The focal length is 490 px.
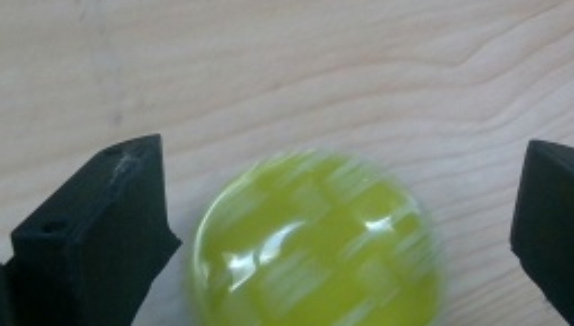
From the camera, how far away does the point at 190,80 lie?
6.79 inches

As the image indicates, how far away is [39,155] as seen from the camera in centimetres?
15.7

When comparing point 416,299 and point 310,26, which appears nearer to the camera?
point 416,299

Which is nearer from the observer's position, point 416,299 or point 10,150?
point 416,299

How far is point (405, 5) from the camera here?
0.632 ft

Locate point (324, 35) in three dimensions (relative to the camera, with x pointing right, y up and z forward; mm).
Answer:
(14, 48, 184)

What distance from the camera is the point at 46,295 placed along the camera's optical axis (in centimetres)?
6.6

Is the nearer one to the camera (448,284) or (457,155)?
(448,284)

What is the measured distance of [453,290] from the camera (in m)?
0.136

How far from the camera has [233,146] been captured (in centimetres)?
15.9

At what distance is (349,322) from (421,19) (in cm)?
13.3

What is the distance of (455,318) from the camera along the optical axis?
0.132 m

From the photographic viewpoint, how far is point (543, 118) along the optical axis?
16.5 cm

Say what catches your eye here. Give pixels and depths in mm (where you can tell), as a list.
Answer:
- table (326, 19): 188 mm
- blurred yellow-green ball (315, 279)

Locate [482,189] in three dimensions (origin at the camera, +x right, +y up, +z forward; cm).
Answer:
(6.1, -0.8, 15.1)

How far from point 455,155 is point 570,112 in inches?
1.85

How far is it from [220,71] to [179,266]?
0.076 m

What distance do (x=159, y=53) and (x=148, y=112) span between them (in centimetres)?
2.6
